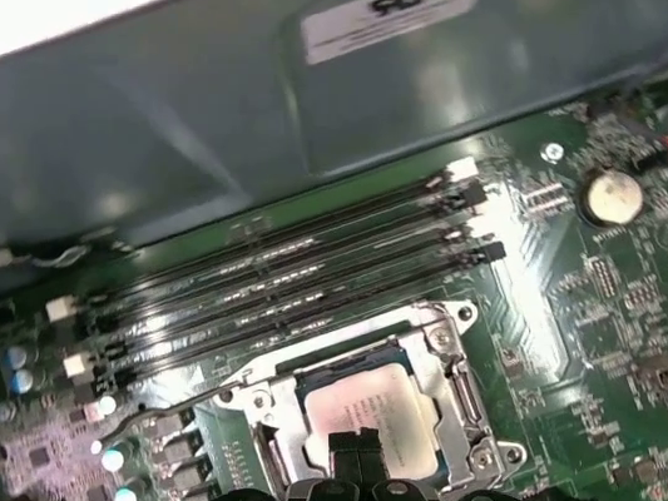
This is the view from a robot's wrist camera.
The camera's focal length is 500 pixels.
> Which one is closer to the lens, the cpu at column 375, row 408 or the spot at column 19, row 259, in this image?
the spot at column 19, row 259
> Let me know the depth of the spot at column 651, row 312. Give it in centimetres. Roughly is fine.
approximately 19 centimetres
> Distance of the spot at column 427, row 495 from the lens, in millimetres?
approximately 110 millimetres
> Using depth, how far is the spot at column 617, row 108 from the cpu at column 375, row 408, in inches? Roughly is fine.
approximately 6 inches
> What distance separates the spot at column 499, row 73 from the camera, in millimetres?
approximately 134 millimetres
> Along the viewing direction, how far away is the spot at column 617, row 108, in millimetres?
approximately 191 millimetres
